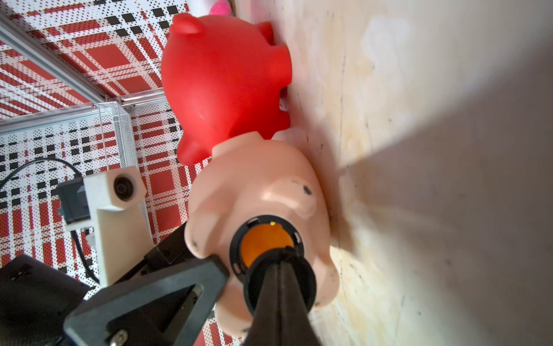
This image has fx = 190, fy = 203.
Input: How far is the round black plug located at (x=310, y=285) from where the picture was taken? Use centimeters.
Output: 9.2
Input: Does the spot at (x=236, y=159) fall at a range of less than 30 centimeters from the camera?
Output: yes
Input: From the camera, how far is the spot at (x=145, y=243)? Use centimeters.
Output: 18.4
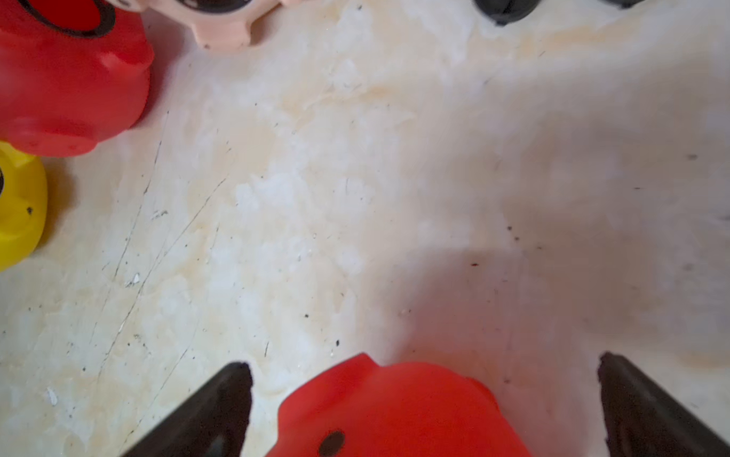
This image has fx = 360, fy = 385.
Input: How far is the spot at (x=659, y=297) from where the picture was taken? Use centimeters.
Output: 13.0
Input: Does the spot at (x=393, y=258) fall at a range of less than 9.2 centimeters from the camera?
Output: no
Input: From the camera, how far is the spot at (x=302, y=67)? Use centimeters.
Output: 21.9
